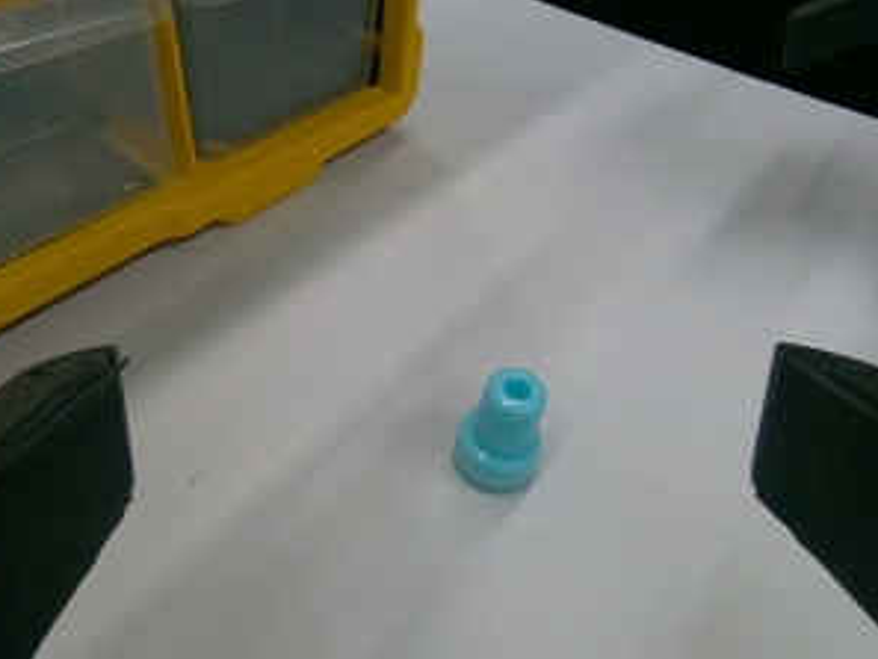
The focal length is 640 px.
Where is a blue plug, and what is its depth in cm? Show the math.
Location: (495, 438)
Opposite edges: (460, 425), (539, 435)
Apparent size = sqrt((539 - 460)^2 + (435 - 425)^2) = 80 px
Physical size: about 2.4 cm
Distance from the camera = focal length * physical size / apparent size = 640 * 2.4 / 80 = 19.2 cm
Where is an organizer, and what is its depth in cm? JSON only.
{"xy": [13, 125], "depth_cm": 19.6}
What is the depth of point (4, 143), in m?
0.197
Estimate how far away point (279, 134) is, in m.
0.286
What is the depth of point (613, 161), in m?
0.336
